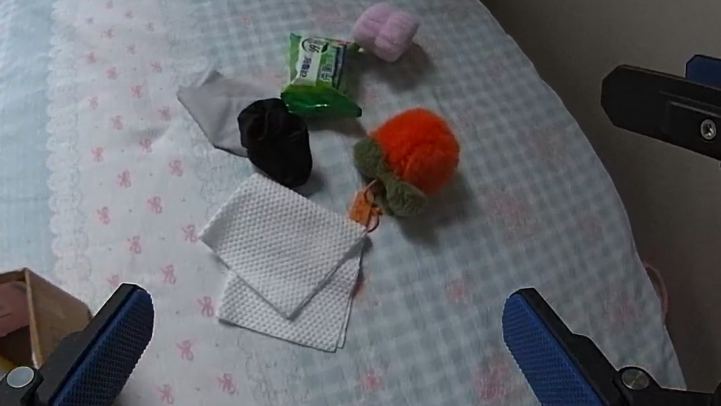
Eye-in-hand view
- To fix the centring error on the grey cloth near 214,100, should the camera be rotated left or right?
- Left.
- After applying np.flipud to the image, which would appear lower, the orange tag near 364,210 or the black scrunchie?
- The black scrunchie.
